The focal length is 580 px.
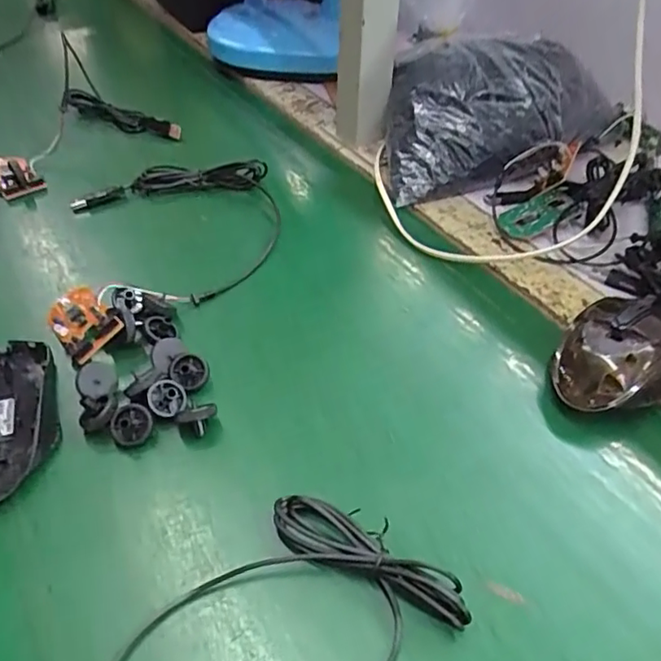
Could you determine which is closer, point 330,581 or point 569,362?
point 330,581

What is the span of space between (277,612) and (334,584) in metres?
0.03

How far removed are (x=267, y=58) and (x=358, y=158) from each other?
23.3 cm

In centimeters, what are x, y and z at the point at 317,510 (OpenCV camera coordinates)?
(-0.7, 9.1, 29.2)

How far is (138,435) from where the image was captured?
1.081 feet

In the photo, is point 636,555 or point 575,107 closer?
point 636,555

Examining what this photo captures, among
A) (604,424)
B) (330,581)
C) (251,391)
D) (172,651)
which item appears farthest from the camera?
(251,391)

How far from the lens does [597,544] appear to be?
29.5cm

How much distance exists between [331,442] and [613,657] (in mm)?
197

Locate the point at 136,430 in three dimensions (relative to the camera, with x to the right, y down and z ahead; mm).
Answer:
(-110, 57, 329)

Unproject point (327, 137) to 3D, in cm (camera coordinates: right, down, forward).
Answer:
(-0.3, -20.0, 60.0)

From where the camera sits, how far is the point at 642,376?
13.06 inches

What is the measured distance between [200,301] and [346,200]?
0.19 meters

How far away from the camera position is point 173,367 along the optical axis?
0.36m

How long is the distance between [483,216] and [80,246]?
354 mm

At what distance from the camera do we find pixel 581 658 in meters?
0.26

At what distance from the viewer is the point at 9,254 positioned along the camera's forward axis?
1.471ft

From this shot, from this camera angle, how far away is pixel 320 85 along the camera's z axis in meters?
0.68

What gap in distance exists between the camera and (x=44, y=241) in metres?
0.51

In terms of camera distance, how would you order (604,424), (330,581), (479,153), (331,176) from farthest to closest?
(331,176)
(479,153)
(604,424)
(330,581)

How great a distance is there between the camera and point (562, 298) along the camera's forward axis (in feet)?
1.39

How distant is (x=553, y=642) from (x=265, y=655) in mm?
129

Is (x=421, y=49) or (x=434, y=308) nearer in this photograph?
(x=434, y=308)
